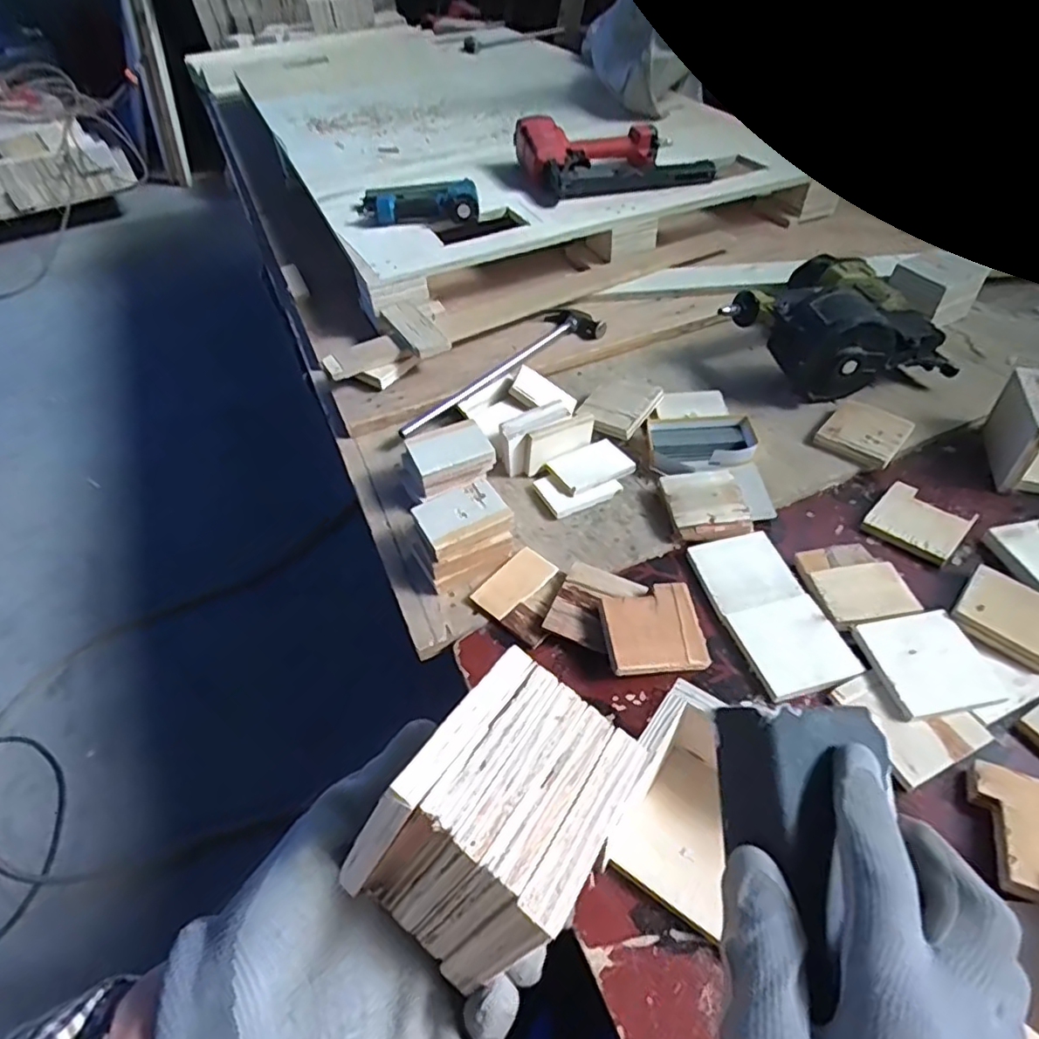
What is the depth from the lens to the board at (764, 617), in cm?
59.5
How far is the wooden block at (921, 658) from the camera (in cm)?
53.1
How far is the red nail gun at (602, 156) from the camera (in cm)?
109.0
